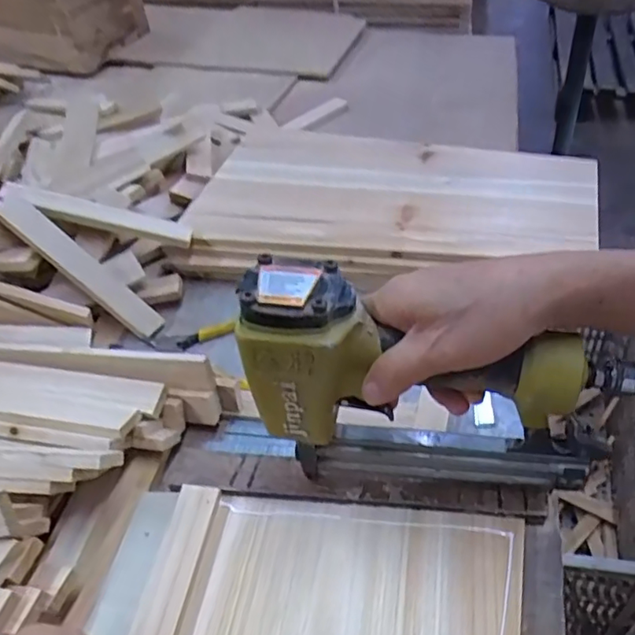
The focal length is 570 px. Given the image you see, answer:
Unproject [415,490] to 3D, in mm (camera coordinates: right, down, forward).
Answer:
(72, 127, 398)

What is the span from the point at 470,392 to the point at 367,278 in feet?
0.907

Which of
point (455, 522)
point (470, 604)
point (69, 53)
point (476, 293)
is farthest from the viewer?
point (69, 53)

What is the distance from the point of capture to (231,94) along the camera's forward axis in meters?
1.088

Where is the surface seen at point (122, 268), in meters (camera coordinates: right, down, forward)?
(-0.178, -0.039, 0.610)

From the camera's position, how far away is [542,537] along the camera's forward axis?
37.2 centimetres

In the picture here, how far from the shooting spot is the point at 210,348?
0.571m

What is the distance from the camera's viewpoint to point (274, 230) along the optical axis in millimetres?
623

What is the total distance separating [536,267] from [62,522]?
36.6 centimetres

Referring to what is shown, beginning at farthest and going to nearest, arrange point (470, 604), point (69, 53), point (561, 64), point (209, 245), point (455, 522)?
point (561, 64)
point (69, 53)
point (209, 245)
point (455, 522)
point (470, 604)

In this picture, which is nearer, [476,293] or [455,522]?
[476,293]

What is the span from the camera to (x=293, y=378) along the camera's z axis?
321mm

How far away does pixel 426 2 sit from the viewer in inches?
50.06

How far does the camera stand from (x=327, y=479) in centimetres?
41.8

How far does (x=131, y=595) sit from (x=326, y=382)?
194 mm

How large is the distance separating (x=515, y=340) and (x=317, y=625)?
0.719 feet

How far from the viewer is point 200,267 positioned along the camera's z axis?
63.4cm

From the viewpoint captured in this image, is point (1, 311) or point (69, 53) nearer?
point (1, 311)

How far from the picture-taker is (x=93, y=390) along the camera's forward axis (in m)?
0.481

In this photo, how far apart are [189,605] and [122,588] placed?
0.045 meters

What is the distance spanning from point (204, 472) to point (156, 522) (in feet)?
0.153

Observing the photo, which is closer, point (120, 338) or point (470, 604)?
point (470, 604)

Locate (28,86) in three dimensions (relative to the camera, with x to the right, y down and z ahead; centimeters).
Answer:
(-43.2, -34.6, 107.2)
